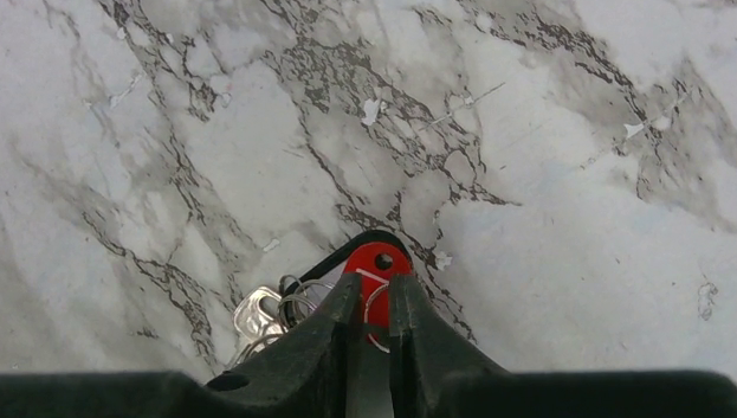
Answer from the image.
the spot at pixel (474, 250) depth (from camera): 7 in.
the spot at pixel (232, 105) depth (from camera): 7 in.
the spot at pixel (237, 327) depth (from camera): 7 in.
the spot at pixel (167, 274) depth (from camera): 7 in.
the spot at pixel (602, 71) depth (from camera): 6 in.
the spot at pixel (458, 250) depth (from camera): 7 in.
